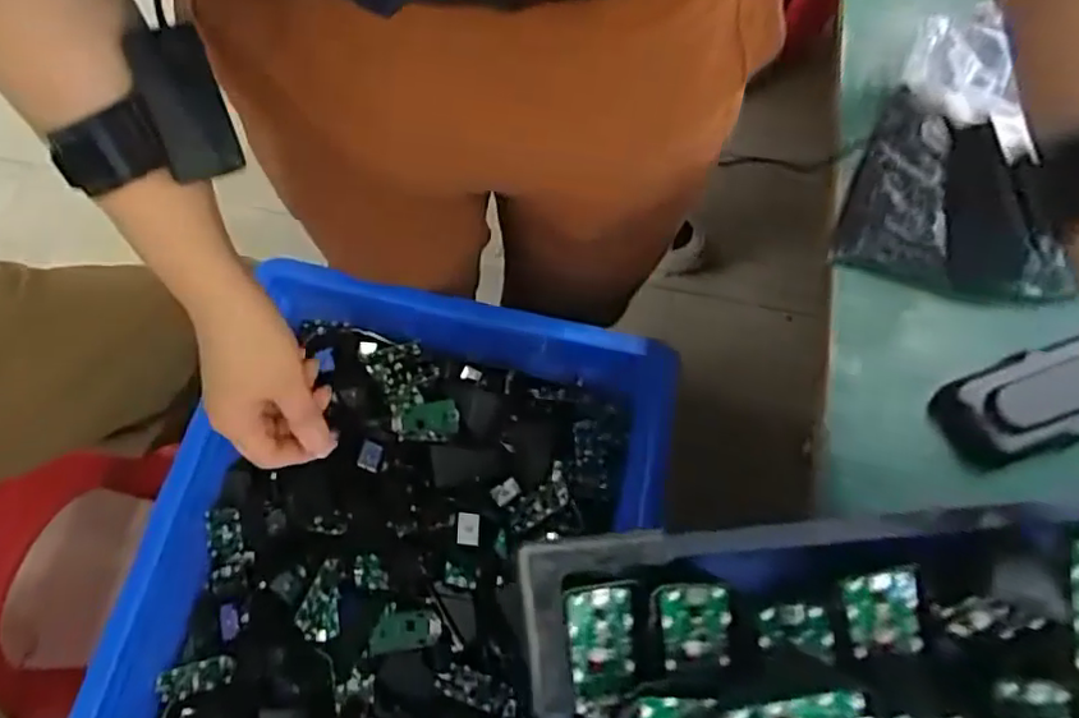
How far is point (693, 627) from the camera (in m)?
0.35
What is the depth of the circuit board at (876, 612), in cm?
35.1
